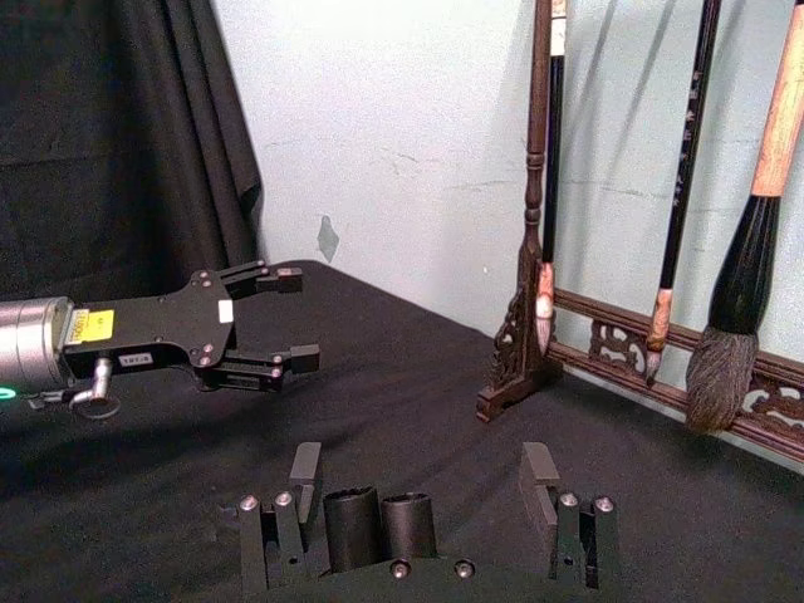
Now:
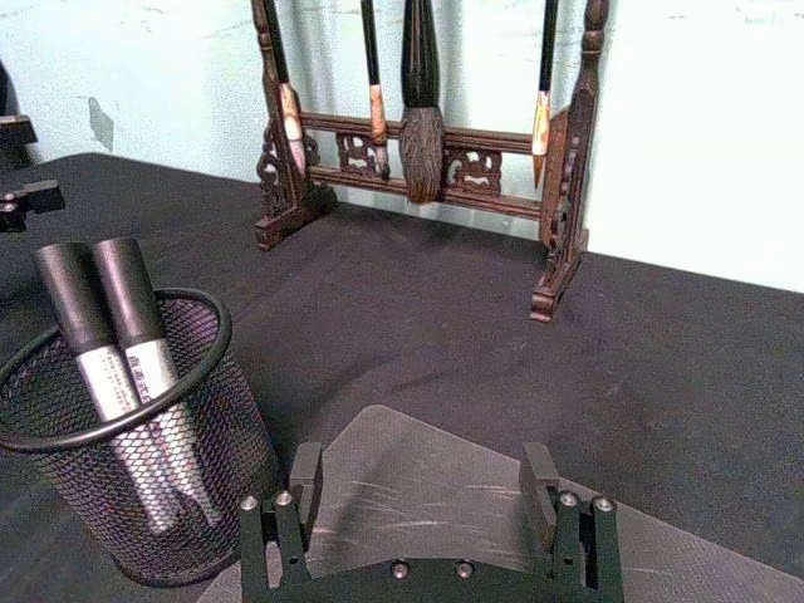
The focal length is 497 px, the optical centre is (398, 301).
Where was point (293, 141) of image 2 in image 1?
[541, 319]
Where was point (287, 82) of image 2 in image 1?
[550, 262]
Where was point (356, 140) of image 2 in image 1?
[617, 331]
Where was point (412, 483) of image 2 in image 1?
out of view
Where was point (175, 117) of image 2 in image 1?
[399, 248]
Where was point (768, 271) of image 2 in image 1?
out of view
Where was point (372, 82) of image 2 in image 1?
[664, 285]
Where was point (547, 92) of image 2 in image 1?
out of view
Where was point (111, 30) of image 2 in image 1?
[361, 167]
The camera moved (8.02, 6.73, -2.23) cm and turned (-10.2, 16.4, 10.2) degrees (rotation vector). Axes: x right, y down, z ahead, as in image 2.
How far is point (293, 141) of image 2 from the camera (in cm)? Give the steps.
Same point in image 1: (541, 319)
Lens distortion: small
Corrected for the turn = (541, 319) rotated by (10.2, -16.4, -10.2) degrees = (389, 218)
Disparity in x = 389 - 293 = 96 px
Pixels from centre = 389 - 398 = -9 px
Depth = (focal length * move right - pixels from centre * move ahead) / disparity = (497 * 8.02 - (-9) * (-2.23)) / 96 = (3985.94 - 20.07) / 96 = 3965.87 / 96 = 41.3 cm
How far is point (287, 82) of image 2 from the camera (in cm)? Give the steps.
Same point in image 1: (550, 262)
Lens distortion: small
Corrected for the turn = (550, 262) rotated by (10.2, -16.4, -10.2) degrees = (389, 160)
Disparity in x = 389 - 287 = 102 px
Pixels from centre = 389 - 398 = -9 px
Depth = (focal length * move right - pixels from centre * move ahead) / disparity = (497 * 8.02 - (-9) * (-2.23)) / 102 = (3985.94 - 20.07) / 102 = 3965.87 / 102 = 38.9 cm
